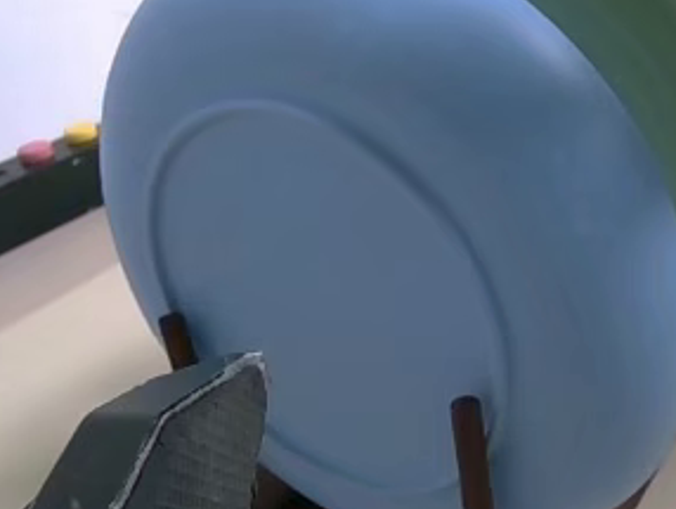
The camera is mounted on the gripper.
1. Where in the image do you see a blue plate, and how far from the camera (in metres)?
column 403, row 299, 0.217 metres
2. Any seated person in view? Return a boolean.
false
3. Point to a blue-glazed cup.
I can't answer that: there isn't a blue-glazed cup in the photo.
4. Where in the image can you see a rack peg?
column 471, row 479
